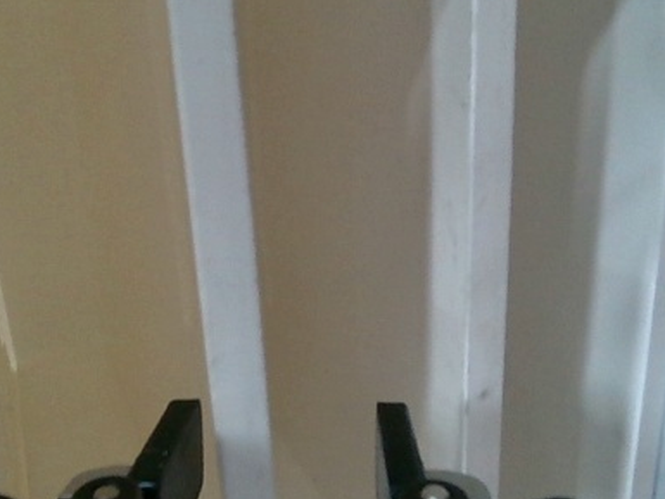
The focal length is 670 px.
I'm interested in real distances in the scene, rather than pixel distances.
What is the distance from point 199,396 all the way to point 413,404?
0.251ft

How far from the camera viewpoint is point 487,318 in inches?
6.80

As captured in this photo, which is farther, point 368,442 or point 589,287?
point 368,442

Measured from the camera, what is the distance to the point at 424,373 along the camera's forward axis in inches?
7.84

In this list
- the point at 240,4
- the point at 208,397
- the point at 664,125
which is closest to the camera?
the point at 208,397

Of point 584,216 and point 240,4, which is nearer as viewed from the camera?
point 584,216

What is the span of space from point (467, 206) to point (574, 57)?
79mm

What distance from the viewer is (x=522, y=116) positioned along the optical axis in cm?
22.4

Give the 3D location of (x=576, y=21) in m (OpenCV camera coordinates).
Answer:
(0.075, -0.070, 0.201)

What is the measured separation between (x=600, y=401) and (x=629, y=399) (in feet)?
0.037

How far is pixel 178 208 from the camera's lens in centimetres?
13.2

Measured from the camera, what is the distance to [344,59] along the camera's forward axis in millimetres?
208

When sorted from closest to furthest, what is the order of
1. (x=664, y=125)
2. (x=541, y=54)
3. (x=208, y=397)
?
1. (x=208, y=397)
2. (x=664, y=125)
3. (x=541, y=54)

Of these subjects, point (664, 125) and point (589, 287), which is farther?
point (589, 287)

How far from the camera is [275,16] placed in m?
0.247

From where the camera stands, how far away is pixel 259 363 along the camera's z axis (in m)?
0.138

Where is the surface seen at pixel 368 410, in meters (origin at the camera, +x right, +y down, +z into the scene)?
(0.013, 0.057, 0.241)

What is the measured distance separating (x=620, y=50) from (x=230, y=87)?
0.130 meters

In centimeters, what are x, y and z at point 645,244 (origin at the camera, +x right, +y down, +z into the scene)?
(9.4, -0.2, 20.1)

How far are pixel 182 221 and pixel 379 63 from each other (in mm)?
85

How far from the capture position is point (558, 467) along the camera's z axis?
0.246 metres

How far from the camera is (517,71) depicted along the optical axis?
22.1cm

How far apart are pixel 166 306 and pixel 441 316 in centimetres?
7.6
